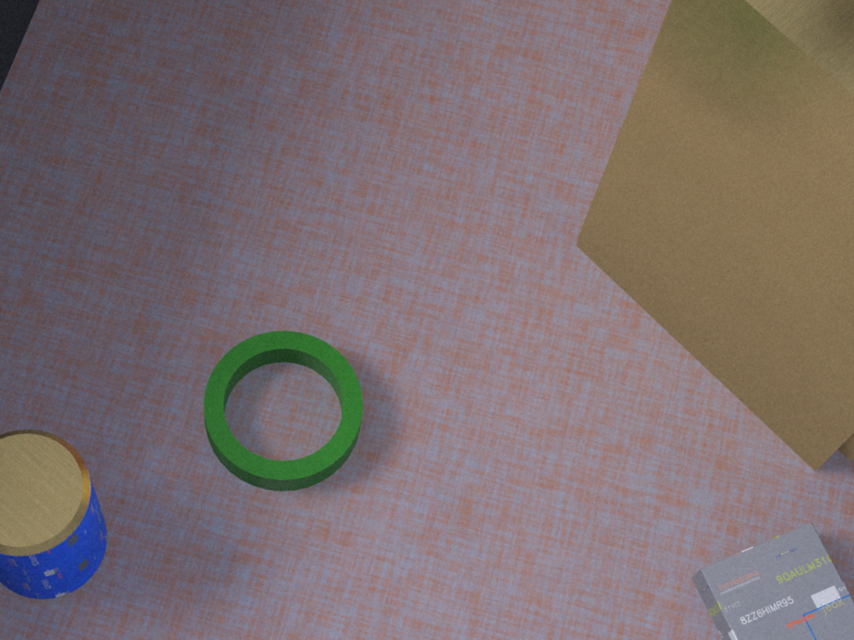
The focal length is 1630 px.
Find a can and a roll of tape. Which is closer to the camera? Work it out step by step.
Can: pixel (47, 516), depth: about 90.7 cm
Roll of tape: pixel (270, 353), depth: about 105.6 cm
Depths: 90.7 < 105.6
Closer: can
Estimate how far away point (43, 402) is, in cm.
104.8
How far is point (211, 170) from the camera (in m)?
1.125
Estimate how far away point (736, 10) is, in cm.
82.1
